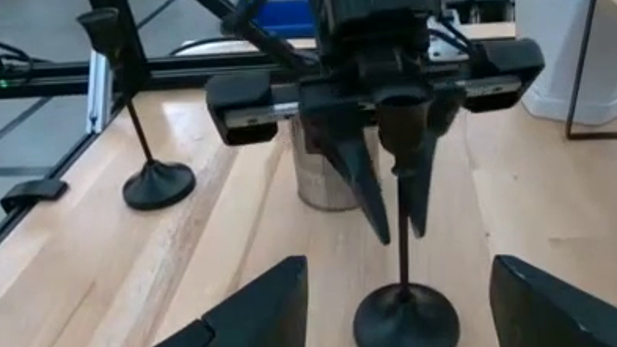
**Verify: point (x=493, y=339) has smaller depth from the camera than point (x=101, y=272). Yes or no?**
Yes.

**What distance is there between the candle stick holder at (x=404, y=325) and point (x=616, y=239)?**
18.3 cm.

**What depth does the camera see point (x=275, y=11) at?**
242.9 cm.

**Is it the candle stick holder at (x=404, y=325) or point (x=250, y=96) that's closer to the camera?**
Point (x=250, y=96).

